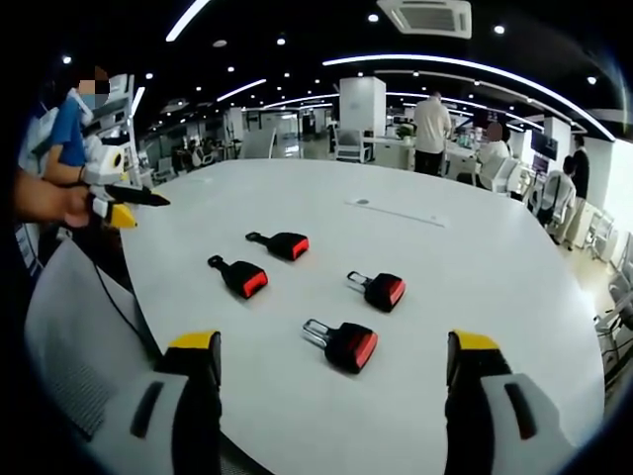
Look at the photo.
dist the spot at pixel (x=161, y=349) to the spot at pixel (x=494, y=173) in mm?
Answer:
2679
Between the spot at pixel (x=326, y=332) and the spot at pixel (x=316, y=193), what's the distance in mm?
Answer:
540
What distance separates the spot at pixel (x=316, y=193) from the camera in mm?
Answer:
702
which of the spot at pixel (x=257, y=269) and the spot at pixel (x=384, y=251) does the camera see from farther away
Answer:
spot at pixel (x=384, y=251)
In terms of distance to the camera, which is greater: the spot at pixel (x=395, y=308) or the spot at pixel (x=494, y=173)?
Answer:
spot at pixel (x=494, y=173)
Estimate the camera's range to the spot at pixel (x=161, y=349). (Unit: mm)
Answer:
196
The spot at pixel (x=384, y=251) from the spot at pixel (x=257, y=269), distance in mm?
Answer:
236
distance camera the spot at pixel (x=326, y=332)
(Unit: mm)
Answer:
241
